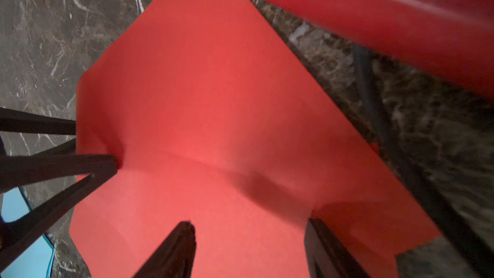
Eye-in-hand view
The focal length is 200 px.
<question>How close are the fingertips to the red sheet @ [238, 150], distance-wise? Use a full sentence.</question>
<answer>Measured from the fingertips, the red sheet is 3.9 centimetres away.</answer>
<question>Is the gap between the fingertips and the blue paper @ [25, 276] smaller than 20 centimetres?</question>
<answer>no</answer>
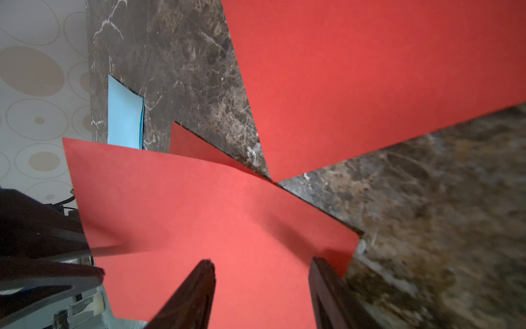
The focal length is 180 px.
<question>How close are the fingertips to the blue paper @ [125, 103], distance-wise? Use a full sentence.</question>
<answer>Measured from the fingertips, the blue paper is 32.4 centimetres away.</answer>
<question>Is the gap between the fingertips and the top red sheet @ [360, 74] smaller than 4.5 centimetres?</question>
<answer>no</answer>
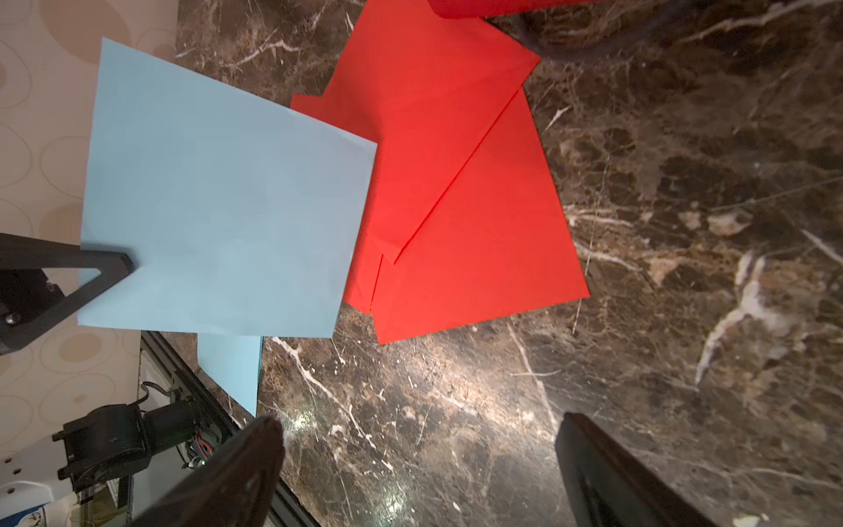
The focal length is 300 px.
<question>How close are the fingertips to the blue paper @ [226, 189], distance-wise? Use a full sentence.</question>
<answer>Measured from the fingertips, the blue paper @ [226, 189] is 22.2 centimetres away.</answer>
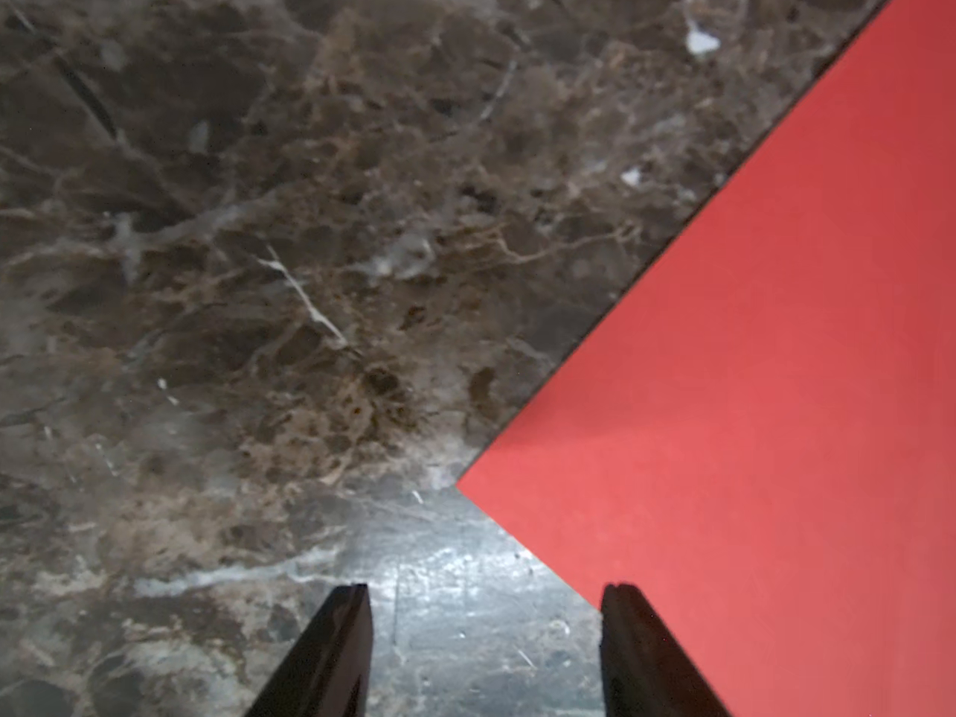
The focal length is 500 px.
<question>How close are the fingertips to the red sheet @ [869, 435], distance-wise? Use a full sentence.</question>
<answer>Measured from the fingertips, the red sheet is 11.3 centimetres away.</answer>
